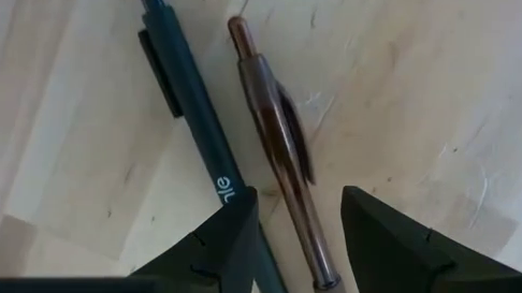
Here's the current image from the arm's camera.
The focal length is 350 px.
Q1. Is the gripper's left side, from the camera's view, the side facing the black pen seen at (162,40)?
A1. yes

Q2. If paper is unrolled rightward across the image from beyond both, which of the black pen seen at (162,40) or the brown pen seen at (272,106) vanishes under it second?
A2. the brown pen

